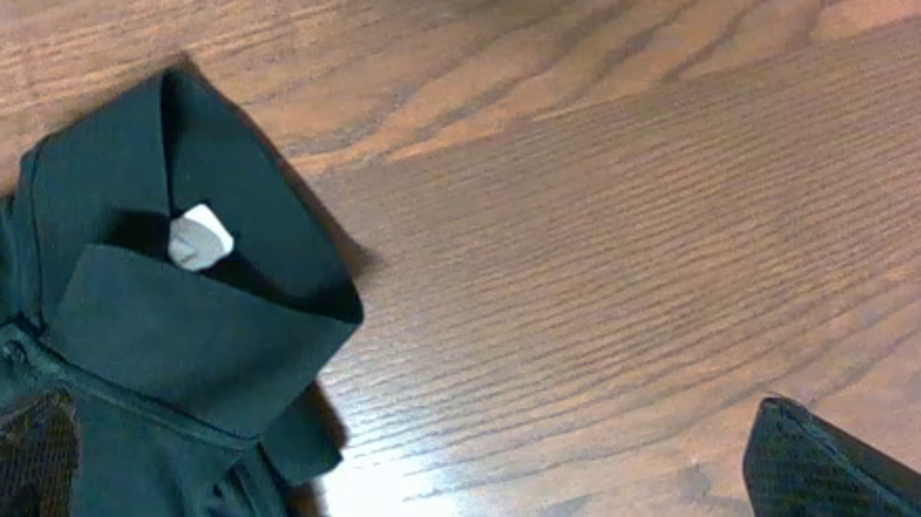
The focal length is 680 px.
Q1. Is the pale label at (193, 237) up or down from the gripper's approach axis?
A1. down

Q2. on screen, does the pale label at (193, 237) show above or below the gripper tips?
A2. above

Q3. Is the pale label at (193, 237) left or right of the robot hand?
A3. left

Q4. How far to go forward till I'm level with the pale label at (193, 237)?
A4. 207 mm

